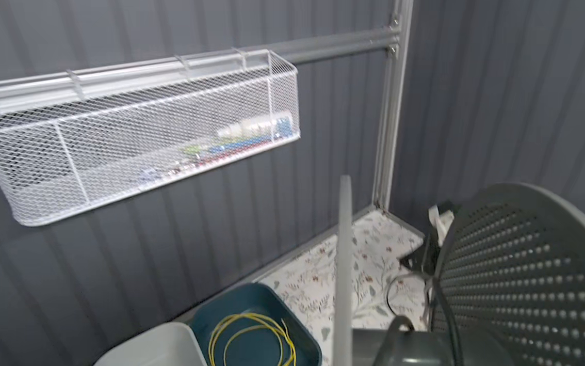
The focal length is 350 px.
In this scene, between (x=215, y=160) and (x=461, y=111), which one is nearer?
(x=215, y=160)

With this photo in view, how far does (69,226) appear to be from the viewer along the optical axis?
0.580 metres

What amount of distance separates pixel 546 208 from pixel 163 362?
69.9cm

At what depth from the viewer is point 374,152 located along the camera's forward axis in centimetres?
98.1

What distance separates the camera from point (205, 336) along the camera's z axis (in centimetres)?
67.6

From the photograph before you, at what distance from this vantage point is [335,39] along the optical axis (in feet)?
2.397

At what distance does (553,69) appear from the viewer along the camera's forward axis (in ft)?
1.949

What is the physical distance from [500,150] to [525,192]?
2.370 ft

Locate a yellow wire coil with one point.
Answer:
(253, 351)

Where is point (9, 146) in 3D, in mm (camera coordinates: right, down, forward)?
(-277, -32, 391)

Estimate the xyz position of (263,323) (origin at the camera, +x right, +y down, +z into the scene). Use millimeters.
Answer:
(-54, 267, 700)

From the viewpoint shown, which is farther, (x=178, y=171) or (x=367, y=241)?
(x=367, y=241)

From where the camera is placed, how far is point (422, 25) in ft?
2.599

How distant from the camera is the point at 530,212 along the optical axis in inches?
4.11

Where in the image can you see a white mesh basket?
(132, 147)

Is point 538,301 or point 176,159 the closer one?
point 538,301

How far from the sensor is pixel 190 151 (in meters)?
0.522

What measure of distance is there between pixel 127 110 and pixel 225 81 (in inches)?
8.06

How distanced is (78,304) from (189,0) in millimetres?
497
